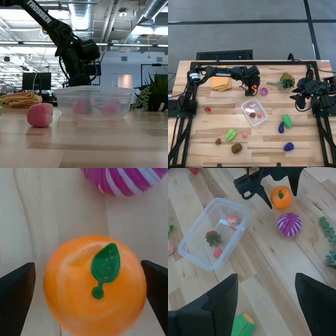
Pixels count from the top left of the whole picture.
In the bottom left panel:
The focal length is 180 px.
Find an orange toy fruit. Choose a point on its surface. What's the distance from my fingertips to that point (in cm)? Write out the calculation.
Where the fingertips would meet: pixel (87, 269), depth ≈ 11.0 cm
Orange toy fruit: pixel (95, 283), depth ≈ 8.2 cm
Forward = object depth − fingertip depth = 8.2 − 11.0 = -2.8 cm
Right of the fingertips ≈ 0.1 cm
Down from the fingertips ≈ 0.2 cm
Distance = √(forward² + right² + down²) = √((-2.8)² + 0.1² + 0.2²) = 2.8 cm
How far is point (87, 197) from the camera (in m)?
0.126
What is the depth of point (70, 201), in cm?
12.6
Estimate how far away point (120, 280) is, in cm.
8.3
